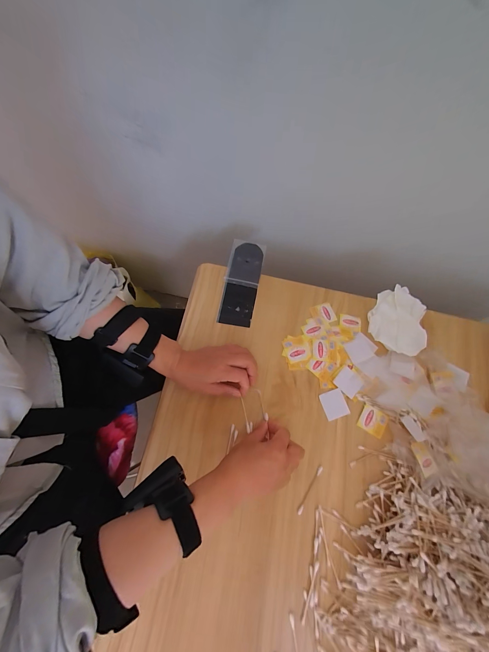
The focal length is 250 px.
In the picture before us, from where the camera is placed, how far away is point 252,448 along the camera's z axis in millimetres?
318

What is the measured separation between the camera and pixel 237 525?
350mm

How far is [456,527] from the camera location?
314 mm

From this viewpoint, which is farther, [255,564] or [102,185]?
[102,185]

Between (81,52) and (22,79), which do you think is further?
(22,79)

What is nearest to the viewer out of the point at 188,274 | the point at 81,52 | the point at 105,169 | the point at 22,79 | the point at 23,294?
the point at 23,294

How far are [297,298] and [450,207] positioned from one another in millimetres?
295

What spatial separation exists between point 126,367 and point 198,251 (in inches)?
17.07

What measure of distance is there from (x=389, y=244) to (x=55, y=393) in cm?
63.0

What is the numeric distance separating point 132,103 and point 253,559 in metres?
0.655

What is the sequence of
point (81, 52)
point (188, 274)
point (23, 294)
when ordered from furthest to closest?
point (188, 274) → point (81, 52) → point (23, 294)

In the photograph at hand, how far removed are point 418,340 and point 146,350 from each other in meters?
0.449

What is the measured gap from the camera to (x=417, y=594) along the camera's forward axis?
1.002 ft

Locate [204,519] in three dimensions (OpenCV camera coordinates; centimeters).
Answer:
(-4.2, 20.6, 26.7)

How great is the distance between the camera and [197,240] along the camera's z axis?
2.185 feet

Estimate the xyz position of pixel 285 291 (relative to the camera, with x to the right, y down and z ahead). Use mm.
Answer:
(76, -64, 468)

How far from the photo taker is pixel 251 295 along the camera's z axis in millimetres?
463

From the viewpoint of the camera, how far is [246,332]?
442 millimetres

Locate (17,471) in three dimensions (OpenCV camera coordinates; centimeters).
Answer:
(-24.7, 15.8, 27.2)

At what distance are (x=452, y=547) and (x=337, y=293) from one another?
1.254 ft

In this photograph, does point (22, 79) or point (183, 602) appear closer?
point (183, 602)

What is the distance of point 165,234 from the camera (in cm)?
67.7

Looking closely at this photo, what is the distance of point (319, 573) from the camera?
0.339 metres
